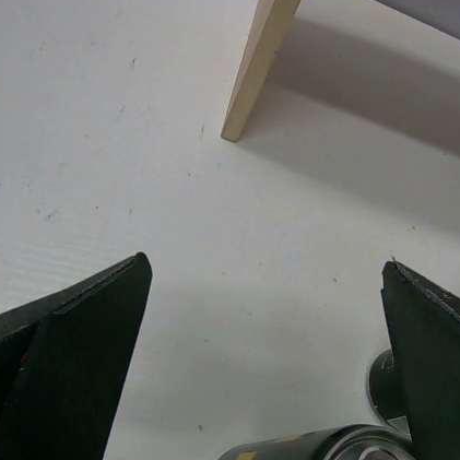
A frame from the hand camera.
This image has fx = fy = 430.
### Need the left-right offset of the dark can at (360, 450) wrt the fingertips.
3.1 cm right, roughly.

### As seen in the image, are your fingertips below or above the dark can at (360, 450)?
In the image, the fingertips are above the dark can at (360, 450).

